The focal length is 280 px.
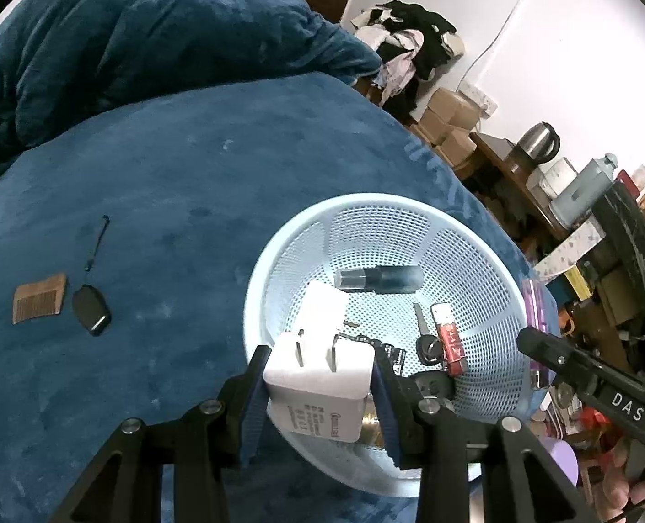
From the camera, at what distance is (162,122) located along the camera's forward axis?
0.411 metres

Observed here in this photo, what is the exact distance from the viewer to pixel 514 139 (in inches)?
46.73

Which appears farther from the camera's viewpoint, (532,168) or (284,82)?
(532,168)

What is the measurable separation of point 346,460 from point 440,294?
219mm

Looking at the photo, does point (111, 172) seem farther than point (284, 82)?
No

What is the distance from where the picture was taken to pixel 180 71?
1.429 ft

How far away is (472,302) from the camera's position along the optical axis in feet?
0.926

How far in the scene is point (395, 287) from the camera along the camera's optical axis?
287 mm

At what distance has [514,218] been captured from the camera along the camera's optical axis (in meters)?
1.132

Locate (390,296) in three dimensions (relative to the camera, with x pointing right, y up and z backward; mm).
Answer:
(73, -37, -296)

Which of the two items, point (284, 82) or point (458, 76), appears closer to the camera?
point (284, 82)

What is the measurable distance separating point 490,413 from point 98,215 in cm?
49.3

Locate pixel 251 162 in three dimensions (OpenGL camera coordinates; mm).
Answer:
(-102, 145, -383)

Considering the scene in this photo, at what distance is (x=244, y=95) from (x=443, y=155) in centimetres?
119.5

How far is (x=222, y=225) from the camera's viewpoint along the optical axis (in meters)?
0.305

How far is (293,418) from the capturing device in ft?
0.342

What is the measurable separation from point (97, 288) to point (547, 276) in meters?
1.207

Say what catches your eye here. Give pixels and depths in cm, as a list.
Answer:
- white charger (319, 376): 9.5 cm
- blanket (165, 184): 32.8 cm
